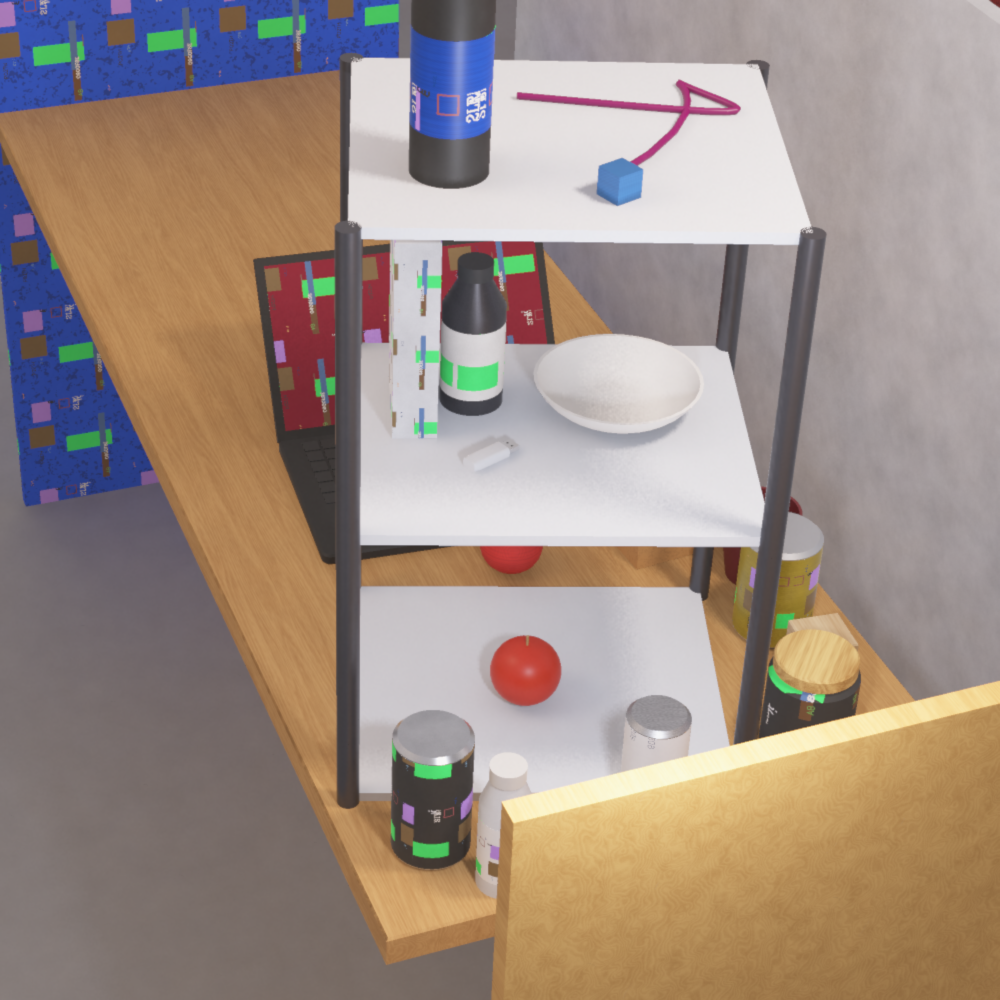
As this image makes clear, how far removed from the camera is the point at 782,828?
1481mm

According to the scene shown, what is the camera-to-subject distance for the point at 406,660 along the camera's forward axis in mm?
2049

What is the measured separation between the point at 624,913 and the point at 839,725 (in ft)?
0.608

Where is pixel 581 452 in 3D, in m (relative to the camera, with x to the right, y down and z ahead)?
(0.067, -0.039, 1.855)

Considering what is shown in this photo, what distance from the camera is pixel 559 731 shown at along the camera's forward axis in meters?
1.978

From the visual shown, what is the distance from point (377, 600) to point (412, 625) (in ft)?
0.162

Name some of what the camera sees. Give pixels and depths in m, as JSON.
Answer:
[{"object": "can", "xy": [432, 789], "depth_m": 1.789}]

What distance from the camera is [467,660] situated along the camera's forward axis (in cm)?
205.3

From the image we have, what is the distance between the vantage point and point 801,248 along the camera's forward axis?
1614mm

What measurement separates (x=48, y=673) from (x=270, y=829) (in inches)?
16.78

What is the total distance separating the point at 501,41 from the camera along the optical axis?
4.721 meters

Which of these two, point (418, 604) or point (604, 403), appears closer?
point (604, 403)

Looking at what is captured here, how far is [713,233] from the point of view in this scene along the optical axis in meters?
1.610

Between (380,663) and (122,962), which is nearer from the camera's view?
(380,663)

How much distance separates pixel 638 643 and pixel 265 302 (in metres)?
0.551

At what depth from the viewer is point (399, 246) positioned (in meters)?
1.756

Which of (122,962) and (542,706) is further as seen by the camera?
(122,962)

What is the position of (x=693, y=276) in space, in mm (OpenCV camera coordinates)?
(238, -275, 2784)
